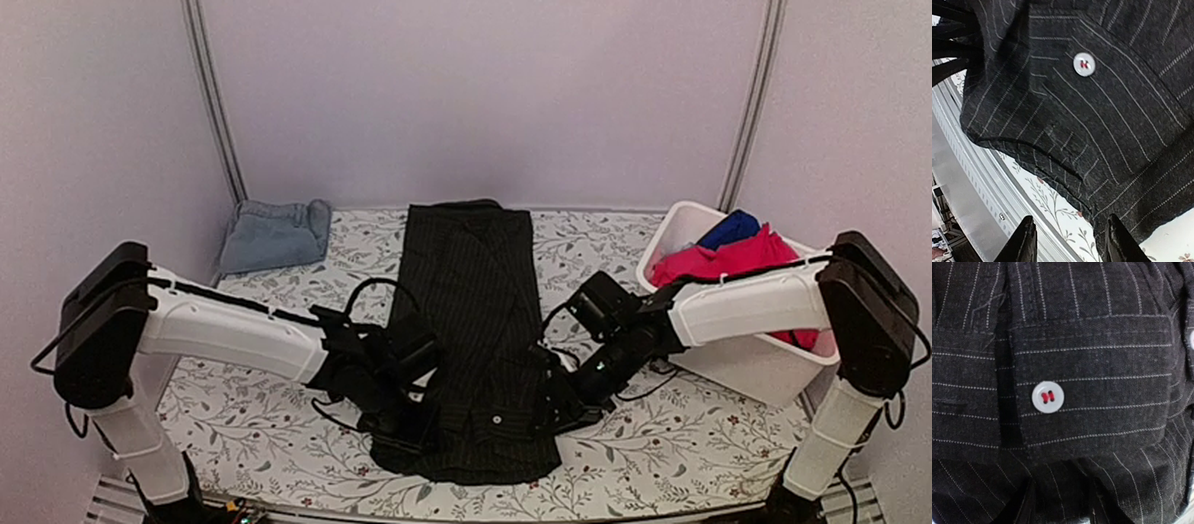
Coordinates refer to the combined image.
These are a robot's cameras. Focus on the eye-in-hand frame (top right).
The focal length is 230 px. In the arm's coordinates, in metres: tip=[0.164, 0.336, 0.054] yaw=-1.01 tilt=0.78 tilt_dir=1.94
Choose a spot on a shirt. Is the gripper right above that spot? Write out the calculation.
Shirt: at (1120, 46)
Where the gripper would land: (1114, 189)
Offset right in the image ≈ 0.000 m
Offset up in the image ≈ 0.074 m
Image right, in the arm's axes = (cos(yaw), sin(yaw)) = (cos(-1.01), sin(-1.01)) = (0.532, -0.847)
Image up, in the arm's axes = (-sin(yaw), cos(yaw)) = (0.847, 0.532)
Move = offset right × image right + offset up × image up = 0.000 × (0.532, -0.847) + 0.074 × (0.847, 0.532) = (0.063, 0.039) m
Target = tip + move = (0.164, 0.336) + (0.063, 0.039) = (0.227, 0.375) m
Distance to move = √(0.063² + 0.039²) = 0.074 m
Lined up (within 0.02 m)? 0.074 ≥ 0.02, so no
